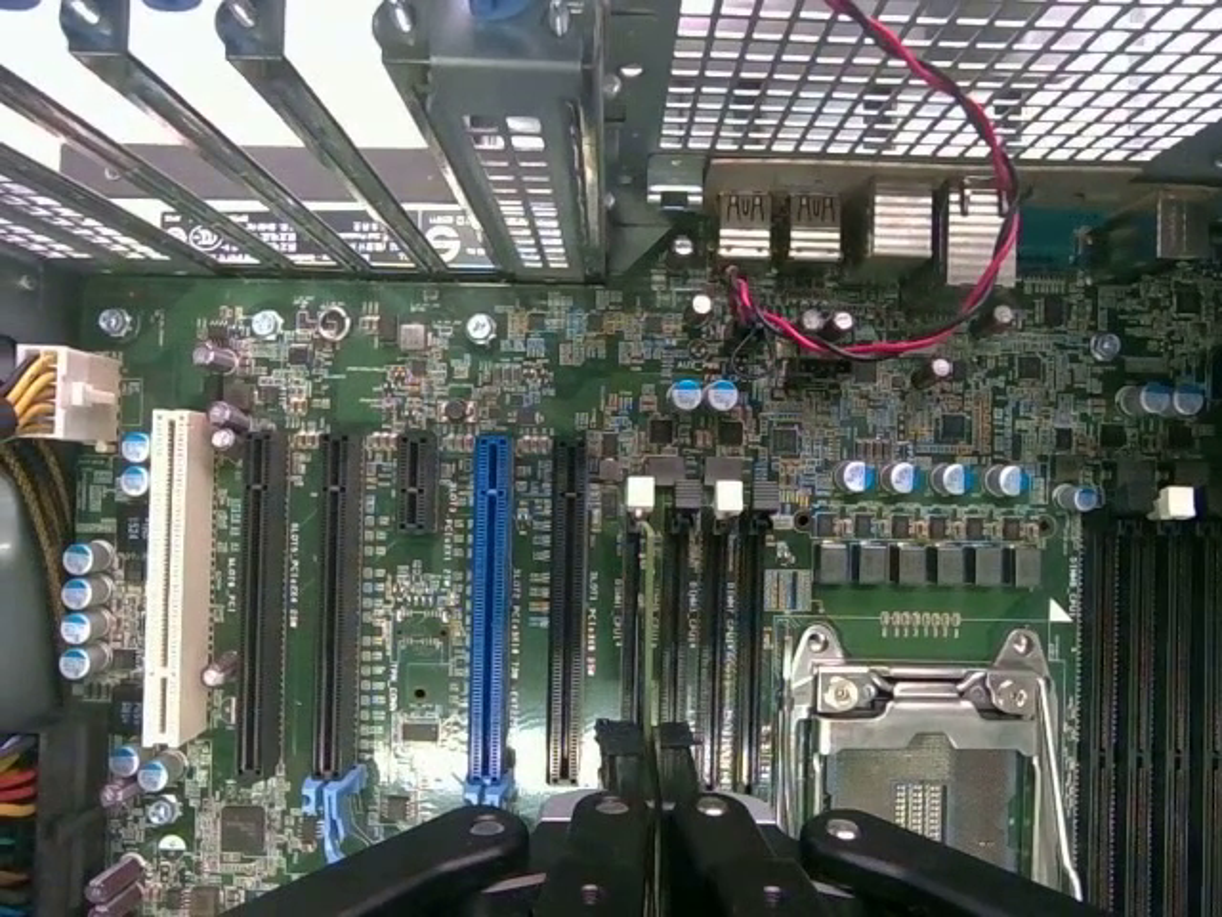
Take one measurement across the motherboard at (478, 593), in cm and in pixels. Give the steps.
Real size ≈ 26.4 cm
Edges: (112, 597), (1082, 587)
Size in pixels = √((1082 - 112)² + (597 - 587)²) = 970 px
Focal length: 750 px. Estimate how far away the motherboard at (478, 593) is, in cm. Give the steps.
Distance from the camera = focal length · real size / size in pixels = 750 · 26.4 / 970 = 20.4 cm
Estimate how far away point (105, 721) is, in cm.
19.9
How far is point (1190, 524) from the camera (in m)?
0.199
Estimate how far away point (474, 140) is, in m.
0.118
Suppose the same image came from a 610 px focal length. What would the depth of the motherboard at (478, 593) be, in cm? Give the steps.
Distance from the camera = focal length · real size / size in pixels = 610 · 26.4 / 970 = 16.6 cm
